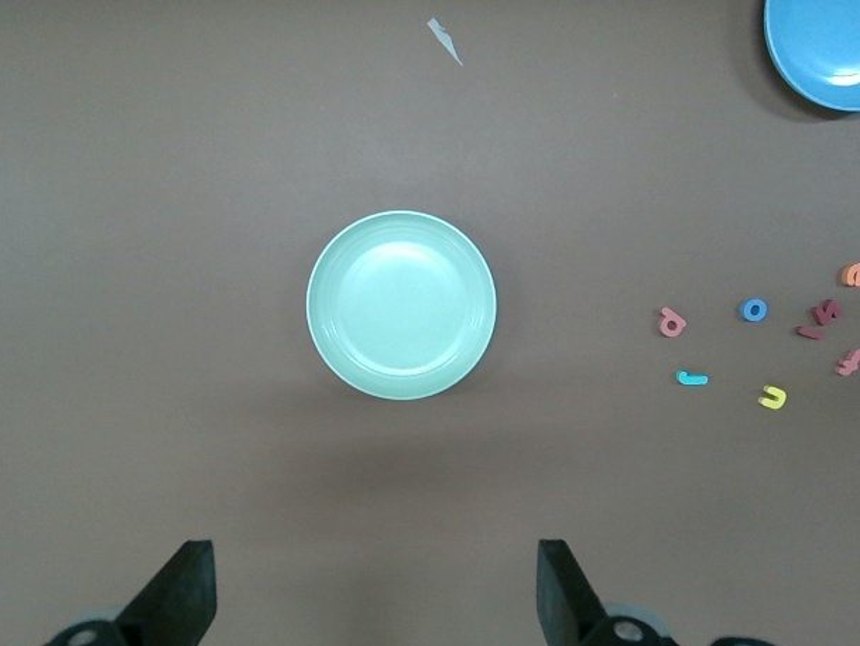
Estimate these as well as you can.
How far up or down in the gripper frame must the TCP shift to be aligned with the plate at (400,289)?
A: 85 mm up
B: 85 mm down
A
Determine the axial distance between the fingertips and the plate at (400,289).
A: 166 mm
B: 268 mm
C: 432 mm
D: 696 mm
C
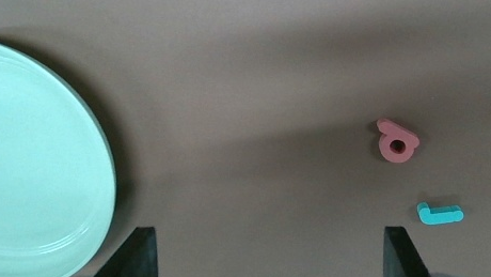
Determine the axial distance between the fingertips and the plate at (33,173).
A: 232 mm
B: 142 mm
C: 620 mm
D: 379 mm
B
